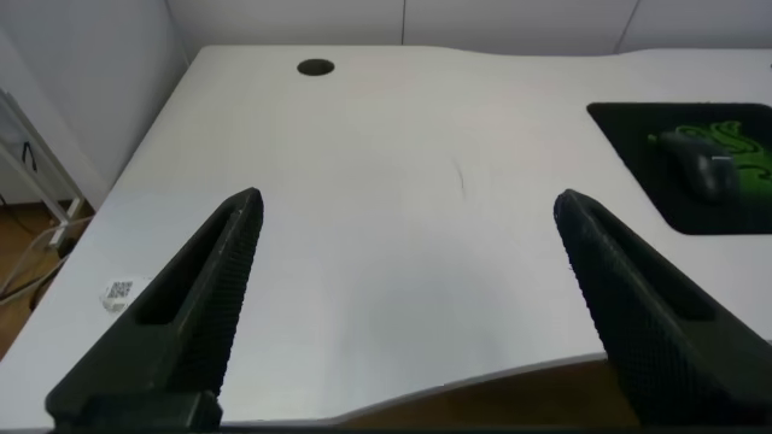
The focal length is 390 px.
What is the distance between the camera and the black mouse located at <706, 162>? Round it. Around 43 centimeters.
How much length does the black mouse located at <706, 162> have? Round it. Around 9 centimeters.
